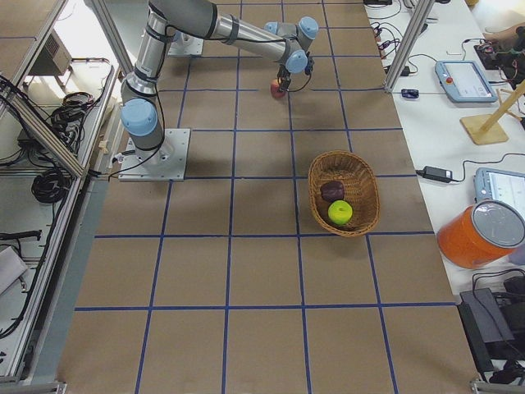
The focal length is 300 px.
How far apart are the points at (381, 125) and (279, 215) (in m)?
0.624
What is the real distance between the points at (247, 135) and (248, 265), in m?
0.563
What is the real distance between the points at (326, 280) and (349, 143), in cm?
58.3
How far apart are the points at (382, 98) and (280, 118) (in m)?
0.486
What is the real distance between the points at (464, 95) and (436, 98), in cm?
11.9
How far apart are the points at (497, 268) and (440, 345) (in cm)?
41.0
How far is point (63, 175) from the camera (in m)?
1.941
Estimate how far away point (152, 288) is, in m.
0.977
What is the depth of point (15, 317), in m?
1.555
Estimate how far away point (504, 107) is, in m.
1.256
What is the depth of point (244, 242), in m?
1.056
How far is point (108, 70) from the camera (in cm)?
243.3
